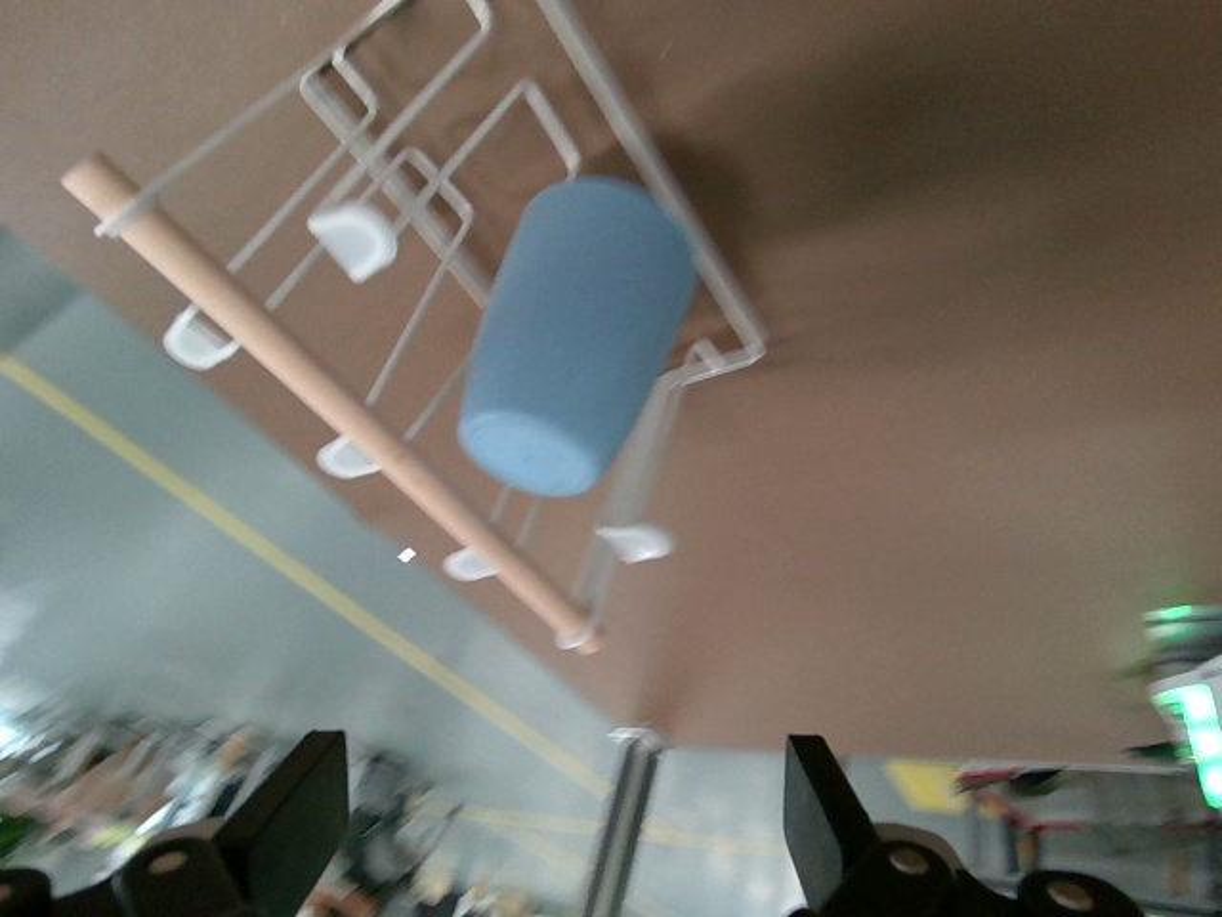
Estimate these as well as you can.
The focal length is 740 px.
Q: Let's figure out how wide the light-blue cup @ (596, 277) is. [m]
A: 0.073 m
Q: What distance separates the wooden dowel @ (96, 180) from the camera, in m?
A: 0.197 m
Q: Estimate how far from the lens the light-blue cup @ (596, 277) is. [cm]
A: 28.6 cm
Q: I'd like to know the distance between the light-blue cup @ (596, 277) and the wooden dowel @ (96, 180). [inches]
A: 6.3 in
